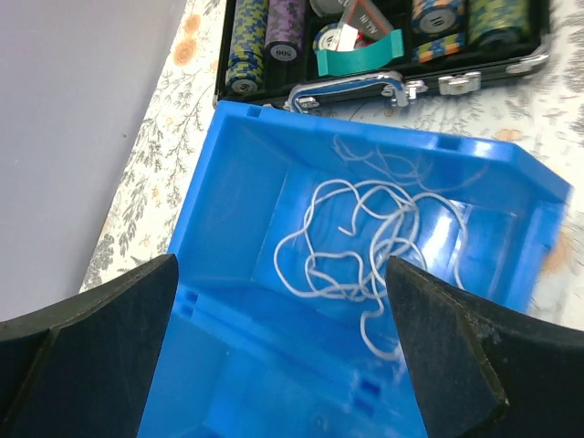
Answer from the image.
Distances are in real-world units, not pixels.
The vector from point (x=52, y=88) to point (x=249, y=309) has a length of 0.346 metres.
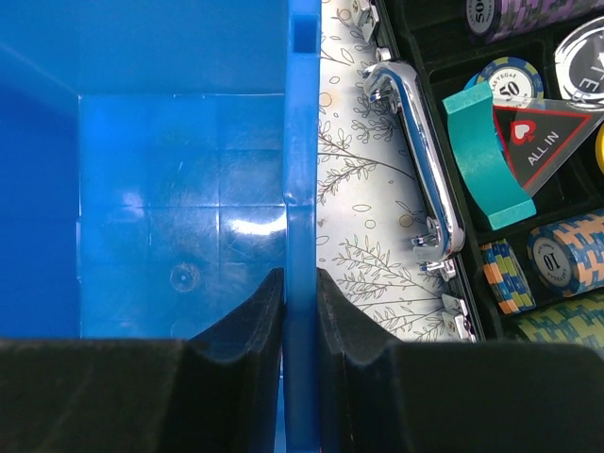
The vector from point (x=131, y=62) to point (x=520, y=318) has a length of 0.244 metres.
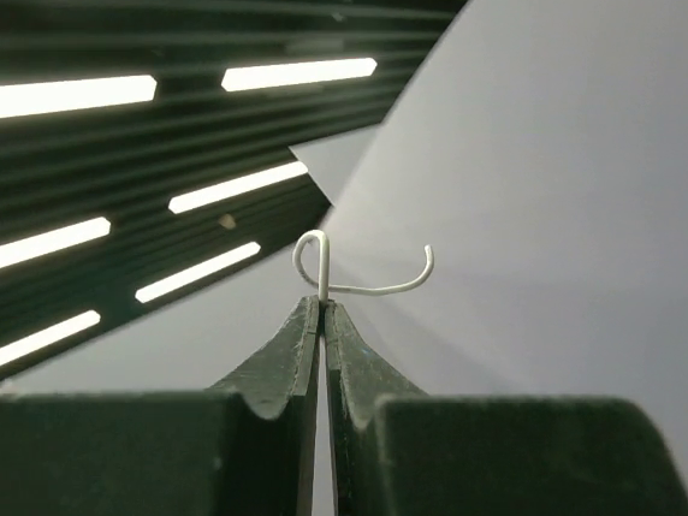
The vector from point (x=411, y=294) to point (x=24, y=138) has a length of 1.535 metres.
